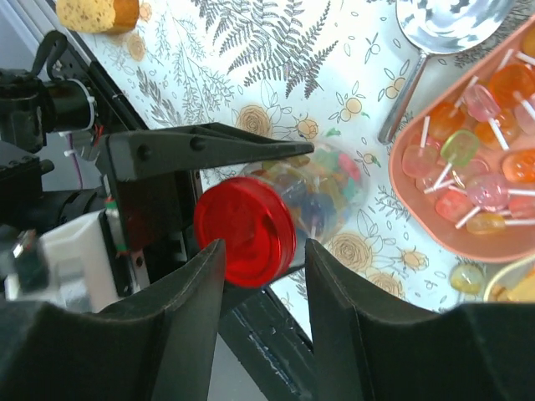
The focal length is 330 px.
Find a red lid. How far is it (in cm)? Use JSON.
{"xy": [240, 210], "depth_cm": 18.2}
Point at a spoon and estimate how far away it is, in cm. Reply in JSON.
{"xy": [440, 27], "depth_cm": 19.4}
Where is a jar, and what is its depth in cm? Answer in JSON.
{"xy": [285, 202], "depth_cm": 18.3}
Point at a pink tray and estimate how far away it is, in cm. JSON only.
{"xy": [507, 246], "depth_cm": 20.0}
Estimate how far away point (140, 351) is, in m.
0.052
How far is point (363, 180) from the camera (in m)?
0.269
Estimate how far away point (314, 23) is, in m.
0.251
